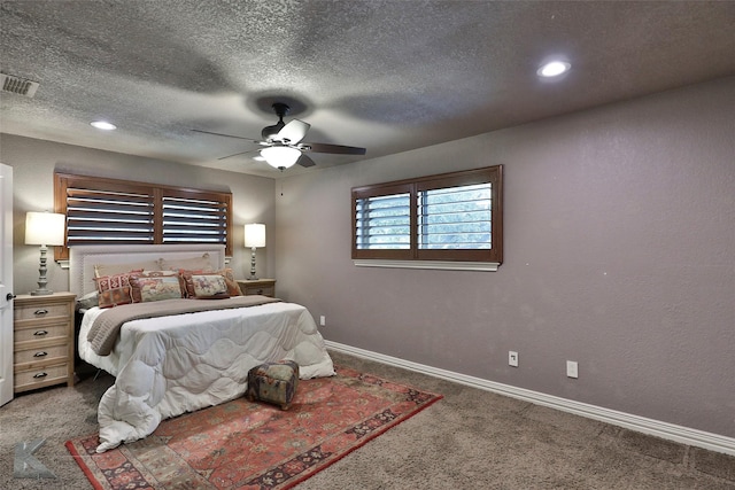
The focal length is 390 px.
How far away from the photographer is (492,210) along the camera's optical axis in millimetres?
3527

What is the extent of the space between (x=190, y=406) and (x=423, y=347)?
87.6 inches

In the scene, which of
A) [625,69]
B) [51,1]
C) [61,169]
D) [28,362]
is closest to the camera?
[51,1]

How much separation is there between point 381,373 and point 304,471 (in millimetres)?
1844

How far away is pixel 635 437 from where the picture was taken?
8.68 ft

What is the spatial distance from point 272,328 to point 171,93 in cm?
209

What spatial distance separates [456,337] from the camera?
3801 mm

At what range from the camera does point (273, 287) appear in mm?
5520

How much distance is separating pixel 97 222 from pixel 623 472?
5.14 m

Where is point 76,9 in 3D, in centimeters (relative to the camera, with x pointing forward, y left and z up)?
(177, 132, 106)

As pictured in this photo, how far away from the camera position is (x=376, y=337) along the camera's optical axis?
14.8 feet

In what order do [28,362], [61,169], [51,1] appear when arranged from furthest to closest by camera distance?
1. [61,169]
2. [28,362]
3. [51,1]

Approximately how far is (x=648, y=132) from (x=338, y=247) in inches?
131

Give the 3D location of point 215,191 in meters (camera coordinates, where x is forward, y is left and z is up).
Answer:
(5.26, 2.05, 0.73)

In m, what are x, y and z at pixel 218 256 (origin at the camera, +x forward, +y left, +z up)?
(5.21, 1.99, -0.15)

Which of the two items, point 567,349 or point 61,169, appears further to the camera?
point 61,169

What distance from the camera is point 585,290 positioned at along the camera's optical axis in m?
3.01

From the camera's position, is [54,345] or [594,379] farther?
[54,345]

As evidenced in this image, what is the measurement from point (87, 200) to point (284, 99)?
286 cm

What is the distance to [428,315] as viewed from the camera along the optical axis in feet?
13.2

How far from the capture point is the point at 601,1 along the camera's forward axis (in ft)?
5.57

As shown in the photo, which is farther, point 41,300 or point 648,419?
point 41,300

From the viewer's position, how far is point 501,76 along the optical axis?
2.44m
